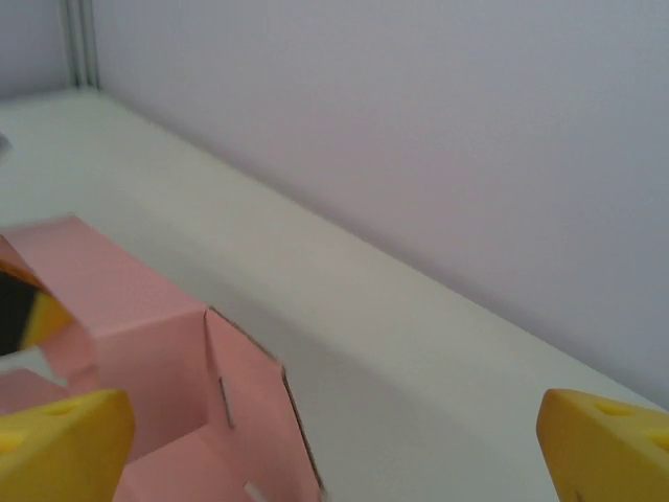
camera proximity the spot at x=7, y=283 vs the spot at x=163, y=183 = The spot at x=7, y=283.
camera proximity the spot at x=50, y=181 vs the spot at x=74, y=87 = The spot at x=50, y=181.
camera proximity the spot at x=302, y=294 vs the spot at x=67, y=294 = The spot at x=67, y=294.
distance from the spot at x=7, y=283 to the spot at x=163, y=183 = 0.410 m.
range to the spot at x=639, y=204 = 0.452 m.
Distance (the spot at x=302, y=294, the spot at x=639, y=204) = 0.398 m.
